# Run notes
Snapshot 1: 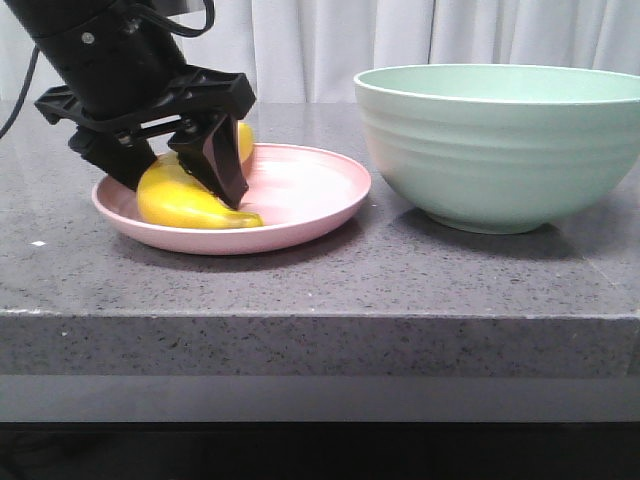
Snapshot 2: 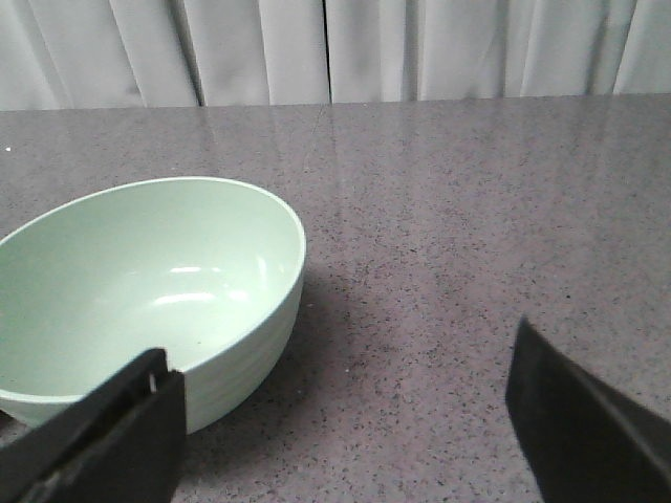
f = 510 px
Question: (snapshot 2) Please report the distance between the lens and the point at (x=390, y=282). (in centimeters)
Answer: 42.1

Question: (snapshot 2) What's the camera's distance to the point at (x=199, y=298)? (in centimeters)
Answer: 39.4

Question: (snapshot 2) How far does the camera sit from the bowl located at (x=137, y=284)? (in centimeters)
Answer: 39.0

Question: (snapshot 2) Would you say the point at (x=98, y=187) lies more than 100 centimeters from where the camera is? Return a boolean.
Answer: False

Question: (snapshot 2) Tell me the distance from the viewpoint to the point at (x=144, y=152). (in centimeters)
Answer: 65.8

